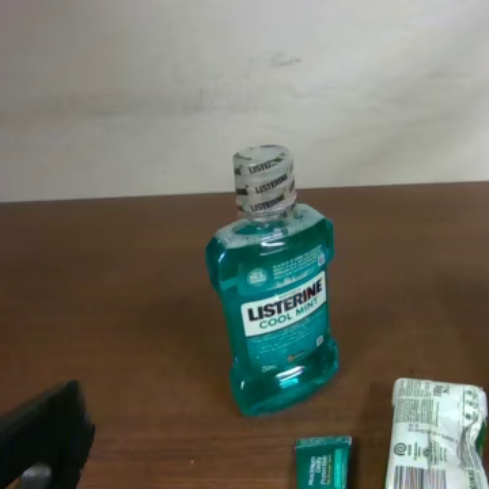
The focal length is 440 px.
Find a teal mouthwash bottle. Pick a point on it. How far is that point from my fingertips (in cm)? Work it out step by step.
Where the fingertips would meet: pixel (301, 401), depth ≈ 9.5 cm
Teal mouthwash bottle: pixel (269, 253), depth ≈ 23.7 cm
Forward = object depth - fingertip depth = 23.7 - 9.5 = 14.2 cm
Right of the fingertips ≈ -1.8 cm
Down from the fingertips ≈ -2.9 cm
Straight-line distance = √(forward² + right² + down²) = √(14.2² + (-1.8)² + (-2.9)²) = 14.6 cm
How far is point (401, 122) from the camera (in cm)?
57.8
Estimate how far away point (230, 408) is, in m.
0.30
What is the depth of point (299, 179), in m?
0.62
